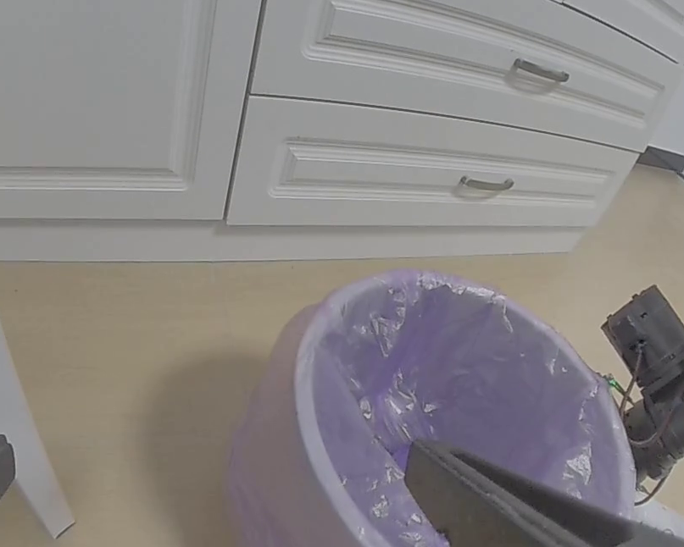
1. How far does the camera sit from the surface at [210, 209] (m)?
0.536
2. Does the gap between the lens and the surface at [456, 505] exceed 0.04m?
yes
3. Which is closer: the surface at [86, 179], the surface at [312, 130]?
surface at [86, 179]
4. what is distance of the surface at [177, 449] to the camera
Give it in m.
0.407
5. In this picture, how far from the camera is the surface at [296, 117] (m)?
0.489
